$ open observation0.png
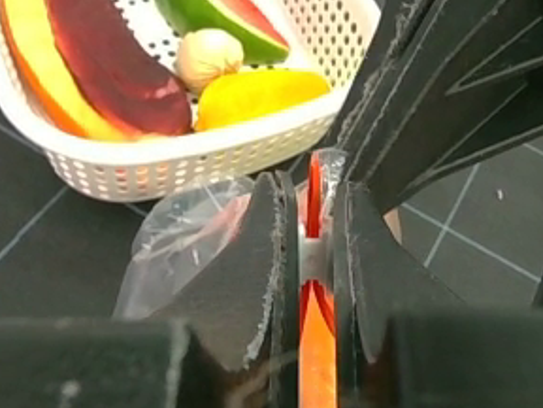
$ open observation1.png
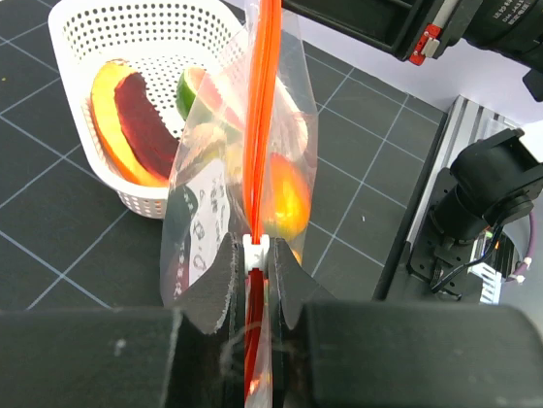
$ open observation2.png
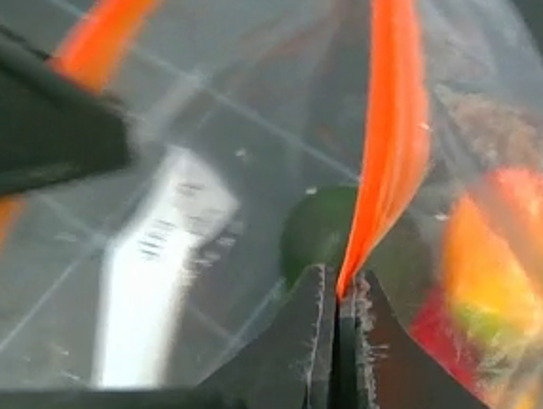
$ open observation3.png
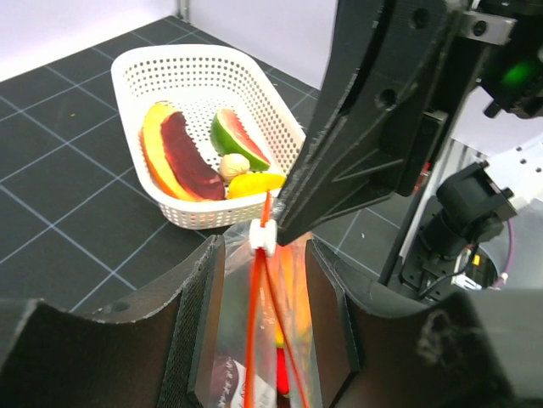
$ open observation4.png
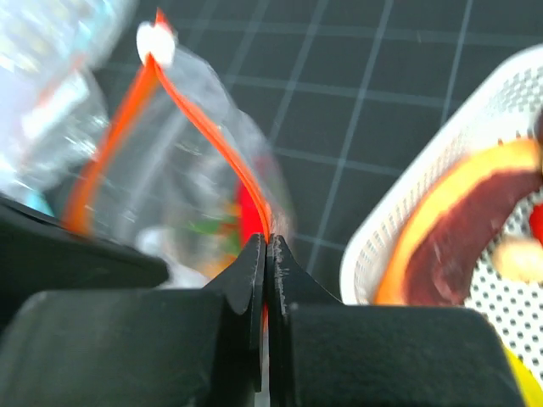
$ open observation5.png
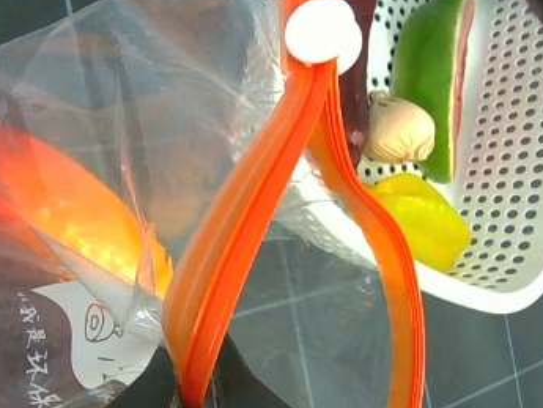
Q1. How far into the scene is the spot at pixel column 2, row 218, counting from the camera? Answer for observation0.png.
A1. around 458 millimetres

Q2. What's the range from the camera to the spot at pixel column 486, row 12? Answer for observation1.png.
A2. around 198 millimetres

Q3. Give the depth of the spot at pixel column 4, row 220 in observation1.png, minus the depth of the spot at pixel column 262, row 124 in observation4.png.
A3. -91 millimetres

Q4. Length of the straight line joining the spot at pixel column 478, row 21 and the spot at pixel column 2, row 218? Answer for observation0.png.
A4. around 370 millimetres

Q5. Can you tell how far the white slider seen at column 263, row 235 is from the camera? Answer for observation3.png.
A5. around 149 millimetres

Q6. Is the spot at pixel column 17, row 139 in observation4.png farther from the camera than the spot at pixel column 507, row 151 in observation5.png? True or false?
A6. true

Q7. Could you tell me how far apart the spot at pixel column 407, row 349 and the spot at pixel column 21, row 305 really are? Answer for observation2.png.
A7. around 352 millimetres

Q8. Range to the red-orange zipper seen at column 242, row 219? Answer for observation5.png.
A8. around 102 millimetres

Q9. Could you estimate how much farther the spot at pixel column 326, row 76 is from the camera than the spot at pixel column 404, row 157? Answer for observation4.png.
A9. around 69 millimetres

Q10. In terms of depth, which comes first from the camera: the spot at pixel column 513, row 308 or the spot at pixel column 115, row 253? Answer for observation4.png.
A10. the spot at pixel column 115, row 253

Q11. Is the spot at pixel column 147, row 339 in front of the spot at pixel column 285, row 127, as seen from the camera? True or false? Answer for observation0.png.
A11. true

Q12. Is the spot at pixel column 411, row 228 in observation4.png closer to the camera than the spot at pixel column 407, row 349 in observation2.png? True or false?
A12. false

